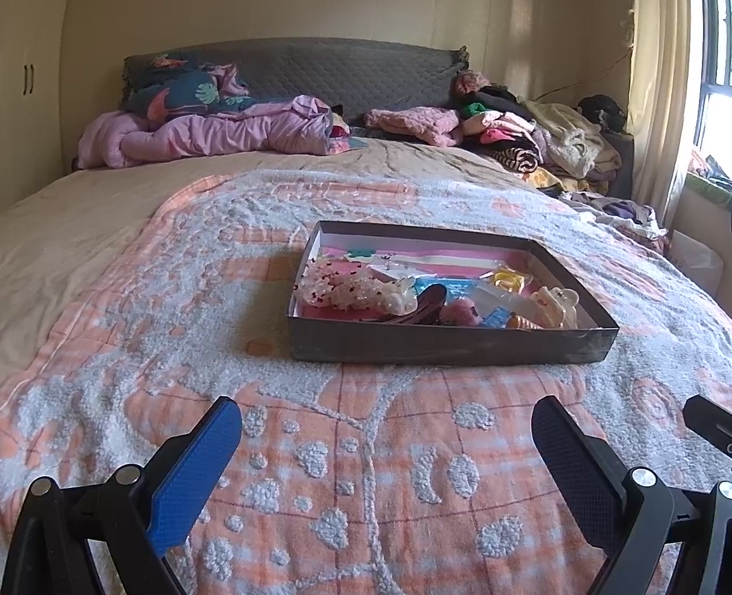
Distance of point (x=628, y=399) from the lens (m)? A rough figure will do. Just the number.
0.25

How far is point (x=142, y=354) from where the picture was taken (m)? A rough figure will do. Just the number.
0.26

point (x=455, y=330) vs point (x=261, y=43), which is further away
point (x=261, y=43)

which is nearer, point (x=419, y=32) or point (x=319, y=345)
point (x=319, y=345)

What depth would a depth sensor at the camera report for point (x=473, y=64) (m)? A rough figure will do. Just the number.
1.95

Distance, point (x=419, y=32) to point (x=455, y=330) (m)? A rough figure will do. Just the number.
2.34

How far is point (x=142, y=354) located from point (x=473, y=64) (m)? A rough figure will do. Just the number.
2.50

